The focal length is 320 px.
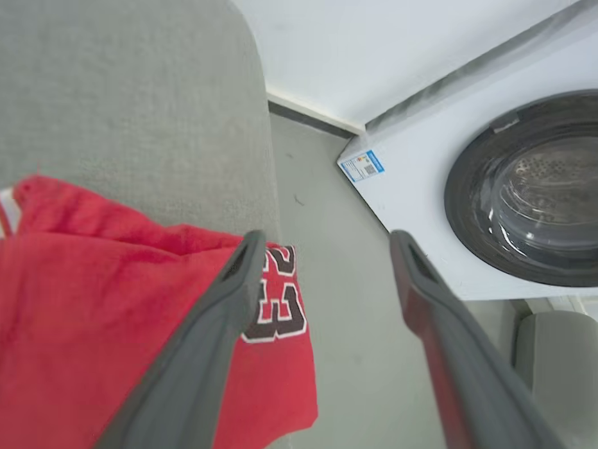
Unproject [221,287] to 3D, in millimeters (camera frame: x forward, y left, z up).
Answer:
(82, 20, -16)

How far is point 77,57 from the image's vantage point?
7.79 inches

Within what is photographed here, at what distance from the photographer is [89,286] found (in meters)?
0.14

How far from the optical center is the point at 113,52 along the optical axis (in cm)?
21.4

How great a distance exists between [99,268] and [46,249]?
21 mm

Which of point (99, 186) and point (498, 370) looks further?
point (99, 186)

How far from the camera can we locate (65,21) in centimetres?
19.9

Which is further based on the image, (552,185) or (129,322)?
(552,185)

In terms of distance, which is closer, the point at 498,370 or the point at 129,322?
the point at 498,370

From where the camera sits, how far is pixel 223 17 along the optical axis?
0.30 meters

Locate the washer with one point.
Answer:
(409, 205)

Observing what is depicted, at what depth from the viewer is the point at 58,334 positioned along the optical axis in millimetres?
131

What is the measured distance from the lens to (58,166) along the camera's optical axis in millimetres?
178

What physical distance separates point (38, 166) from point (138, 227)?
6.3 centimetres

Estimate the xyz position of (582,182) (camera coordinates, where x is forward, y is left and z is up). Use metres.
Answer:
(0.472, -0.467, 0.070)

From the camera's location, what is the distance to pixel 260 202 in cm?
26.6

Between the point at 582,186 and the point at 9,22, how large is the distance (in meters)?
0.70

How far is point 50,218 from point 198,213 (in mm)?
92
